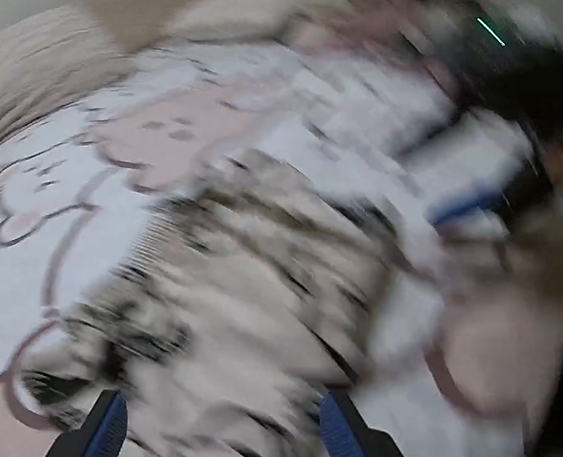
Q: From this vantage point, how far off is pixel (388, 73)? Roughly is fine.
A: About 60cm from the camera.
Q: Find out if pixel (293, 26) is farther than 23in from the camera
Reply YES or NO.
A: YES
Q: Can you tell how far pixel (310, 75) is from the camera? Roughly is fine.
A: The depth is 63cm.
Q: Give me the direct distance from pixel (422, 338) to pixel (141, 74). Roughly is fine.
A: Around 86cm.
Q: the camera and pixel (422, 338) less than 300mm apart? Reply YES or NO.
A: YES
